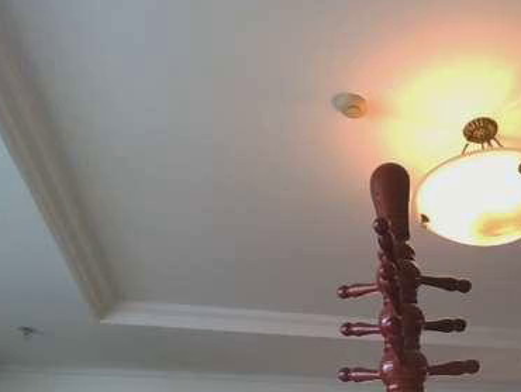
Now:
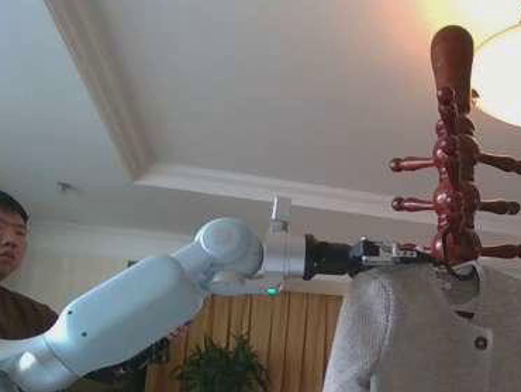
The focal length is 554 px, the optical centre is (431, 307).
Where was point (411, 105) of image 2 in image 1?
[370, 231]
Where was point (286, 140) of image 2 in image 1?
[251, 271]
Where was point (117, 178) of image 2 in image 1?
[82, 319]
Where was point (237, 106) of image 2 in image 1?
[201, 243]
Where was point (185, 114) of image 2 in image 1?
[150, 254]
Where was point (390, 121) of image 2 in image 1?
[351, 248]
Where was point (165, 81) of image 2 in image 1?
[131, 224]
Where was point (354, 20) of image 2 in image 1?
[309, 160]
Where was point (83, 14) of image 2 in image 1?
[52, 171]
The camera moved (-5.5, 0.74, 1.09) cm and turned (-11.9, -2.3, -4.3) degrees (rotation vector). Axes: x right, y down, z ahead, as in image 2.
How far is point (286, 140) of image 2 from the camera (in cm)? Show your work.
In image 1: (251, 271)
Lens distortion: small
Corrected for the turn = (251, 271) rotated by (11.9, 2.3, 4.3) degrees = (277, 140)
Parallax in x = 277 - 286 = -9 px, too small to triangulate
Depth by eye ≈ 319.4 cm
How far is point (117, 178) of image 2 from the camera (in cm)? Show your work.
In image 1: (82, 319)
Lens distortion: small
Corrected for the turn = (82, 319) rotated by (11.9, 2.3, 4.3) degrees = (110, 178)
Parallax in x = 110 - 117 = -7 px, too small to triangulate
Depth by eye ≈ 349.4 cm
